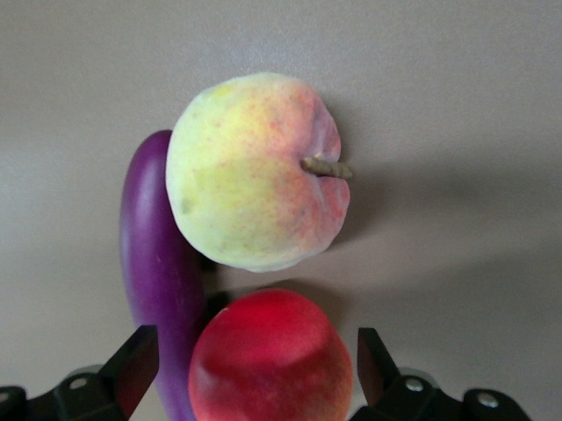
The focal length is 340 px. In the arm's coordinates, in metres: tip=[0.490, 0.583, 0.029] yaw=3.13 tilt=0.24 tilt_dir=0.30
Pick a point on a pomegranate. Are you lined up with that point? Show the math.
Pomegranate: pixel (273, 355)
Going straight down, the gripper lands at: (260, 335)
Error right in the picture ≈ 0.013 m
Error up in the picture ≈ 0.007 m, ignoring height (the point only appears below the landing spot because of the viewpoint)
Picture right, in the arm's axes = (cos(yaw), sin(yaw)) = (cos(3.13), sin(3.13)) = (-1.000, 0.012)
Picture up, in the arm's axes = (-sin(yaw), cos(yaw)) = (-0.012, -1.000)
Move = error right × picture right + error up × picture up = 0.013 × (-1.000, 0.012) + 0.007 × (-0.012, -1.000) = (-0.013, -0.007) m
Goal = tip + move = (0.490, 0.583) + (-0.013, -0.007) = (0.477, 0.576) m
Distance to move = √((-0.013)² + (-0.007)²) = 0.015 m
Lined up (within 0.02 m)? 0.015 < 0.02, so yes
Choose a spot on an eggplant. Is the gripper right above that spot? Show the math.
Eggplant: pixel (156, 264)
Going straight down, the gripper lands at: (260, 335)
Error right in the picture ≈ -0.050 m
Error up in the picture ≈ 0.033 m
Picture right, in the arm's axes = (cos(yaw), sin(yaw)) = (cos(3.13), sin(3.13)) = (-1.000, 0.012)
Picture up, in the arm's axes = (-sin(yaw), cos(yaw)) = (-0.012, -1.000)
Move = error right × picture right + error up × picture up = -0.050 × (-1.000, 0.012) + 0.033 × (-0.012, -1.000) = (0.050, -0.034) m
Goal = tip + move = (0.490, 0.583) + (0.050, -0.034) = (0.540, 0.549) m
Distance to move = √(0.050² + (-0.034)²) = 0.060 m
Lined up (within 0.02 m)? 0.060 ≥ 0.02, so no
